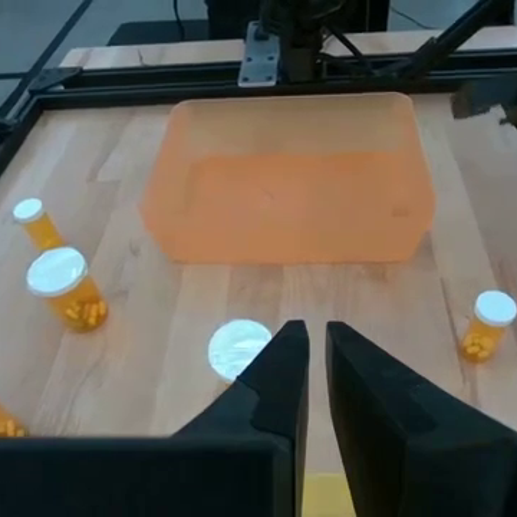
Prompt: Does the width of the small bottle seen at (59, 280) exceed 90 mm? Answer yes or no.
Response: No

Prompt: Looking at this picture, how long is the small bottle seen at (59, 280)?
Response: 74 mm

